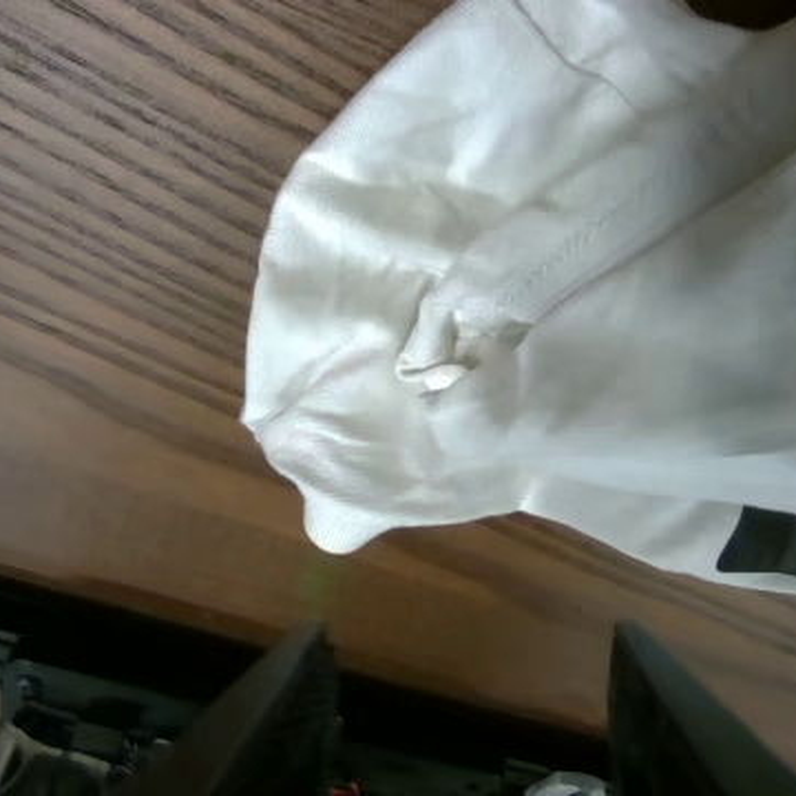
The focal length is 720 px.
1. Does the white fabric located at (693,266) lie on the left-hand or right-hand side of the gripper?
right
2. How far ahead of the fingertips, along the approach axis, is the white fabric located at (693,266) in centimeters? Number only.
6.0
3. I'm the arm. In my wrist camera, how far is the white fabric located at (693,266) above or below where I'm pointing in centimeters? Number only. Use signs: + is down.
-3.6
